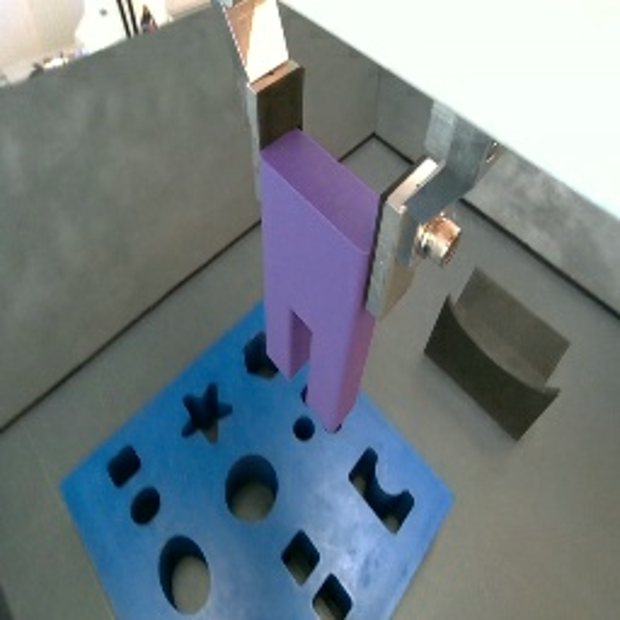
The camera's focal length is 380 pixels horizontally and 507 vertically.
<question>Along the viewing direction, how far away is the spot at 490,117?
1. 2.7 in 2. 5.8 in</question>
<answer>1. 2.7 in</answer>
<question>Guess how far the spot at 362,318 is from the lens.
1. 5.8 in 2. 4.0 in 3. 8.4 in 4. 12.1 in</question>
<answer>1. 5.8 in</answer>
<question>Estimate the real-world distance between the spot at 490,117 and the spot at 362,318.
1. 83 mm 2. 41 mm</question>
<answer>1. 83 mm</answer>
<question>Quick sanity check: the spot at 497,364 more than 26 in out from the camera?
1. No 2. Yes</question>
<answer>1. No</answer>
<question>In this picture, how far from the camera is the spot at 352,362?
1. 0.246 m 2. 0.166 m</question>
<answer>2. 0.166 m</answer>
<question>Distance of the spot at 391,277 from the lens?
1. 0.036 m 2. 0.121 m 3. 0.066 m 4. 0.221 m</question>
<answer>2. 0.121 m</answer>
